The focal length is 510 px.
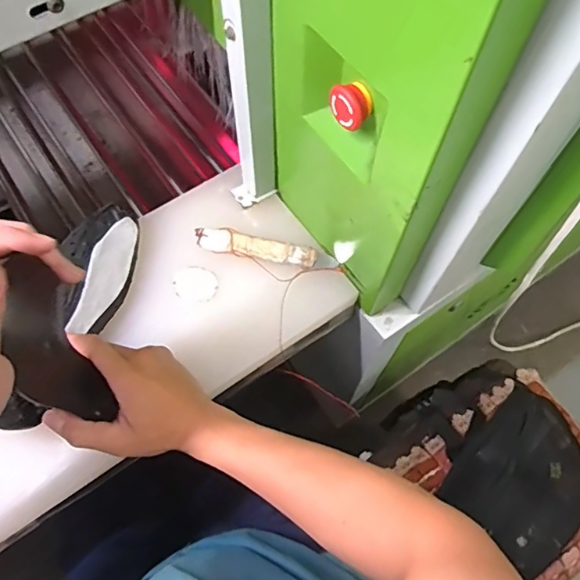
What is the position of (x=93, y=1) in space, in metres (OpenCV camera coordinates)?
(-0.168, -0.246, 0.430)

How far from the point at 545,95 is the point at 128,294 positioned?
0.45 metres

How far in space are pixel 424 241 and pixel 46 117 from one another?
0.90 meters

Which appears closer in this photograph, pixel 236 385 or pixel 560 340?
pixel 236 385

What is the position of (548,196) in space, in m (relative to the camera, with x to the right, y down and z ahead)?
(0.227, -0.082, 0.453)

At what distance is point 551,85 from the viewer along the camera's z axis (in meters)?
0.30

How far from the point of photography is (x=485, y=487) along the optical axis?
0.64 m

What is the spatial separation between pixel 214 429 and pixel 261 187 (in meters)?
0.29

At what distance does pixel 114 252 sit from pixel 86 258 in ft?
0.11

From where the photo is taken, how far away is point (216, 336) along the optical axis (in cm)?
56.6

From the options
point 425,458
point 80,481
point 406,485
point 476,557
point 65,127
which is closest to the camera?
point 476,557

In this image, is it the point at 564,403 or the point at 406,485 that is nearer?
the point at 406,485

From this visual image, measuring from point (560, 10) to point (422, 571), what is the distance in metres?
0.36

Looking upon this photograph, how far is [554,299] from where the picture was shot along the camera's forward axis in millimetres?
1434

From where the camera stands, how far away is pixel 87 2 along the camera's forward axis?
0.43m

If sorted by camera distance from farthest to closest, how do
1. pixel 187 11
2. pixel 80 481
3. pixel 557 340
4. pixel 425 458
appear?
pixel 557 340
pixel 425 458
pixel 187 11
pixel 80 481

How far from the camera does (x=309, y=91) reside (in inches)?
18.02

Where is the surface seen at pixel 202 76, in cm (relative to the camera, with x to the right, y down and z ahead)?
(-11.8, -28.8, 68.4)

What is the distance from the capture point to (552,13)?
0.913 feet

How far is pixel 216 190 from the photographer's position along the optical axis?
64.5 centimetres

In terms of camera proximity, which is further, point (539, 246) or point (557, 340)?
point (557, 340)

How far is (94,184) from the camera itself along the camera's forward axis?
0.99 metres

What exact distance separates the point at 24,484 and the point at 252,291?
299 millimetres
